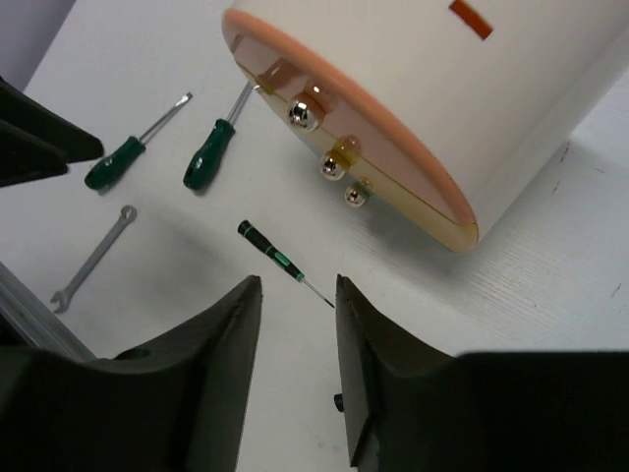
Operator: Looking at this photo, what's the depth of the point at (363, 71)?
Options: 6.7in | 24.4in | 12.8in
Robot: 6.7in
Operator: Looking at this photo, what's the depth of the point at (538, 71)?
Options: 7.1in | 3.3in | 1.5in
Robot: 7.1in
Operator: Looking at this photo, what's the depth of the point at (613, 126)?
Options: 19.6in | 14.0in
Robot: 14.0in
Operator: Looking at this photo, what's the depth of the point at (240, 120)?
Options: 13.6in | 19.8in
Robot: 19.8in
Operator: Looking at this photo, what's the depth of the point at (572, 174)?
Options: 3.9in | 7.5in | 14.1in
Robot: 14.1in
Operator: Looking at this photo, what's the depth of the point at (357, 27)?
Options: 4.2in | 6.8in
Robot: 6.8in
